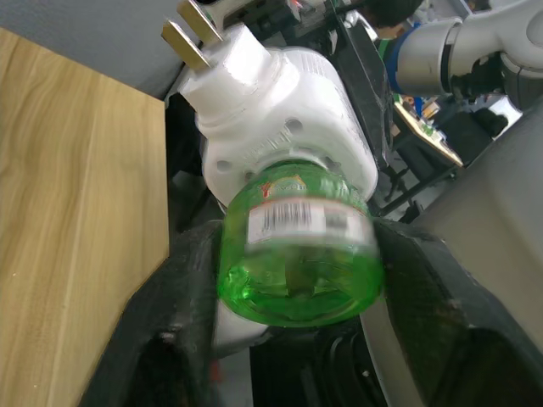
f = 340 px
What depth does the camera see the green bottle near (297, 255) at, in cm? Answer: around 7.8 cm
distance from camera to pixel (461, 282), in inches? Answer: around 2.5 in
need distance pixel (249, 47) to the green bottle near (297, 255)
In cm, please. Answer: around 6.0 cm
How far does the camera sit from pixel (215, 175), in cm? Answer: around 11.5 cm
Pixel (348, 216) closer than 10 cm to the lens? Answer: yes
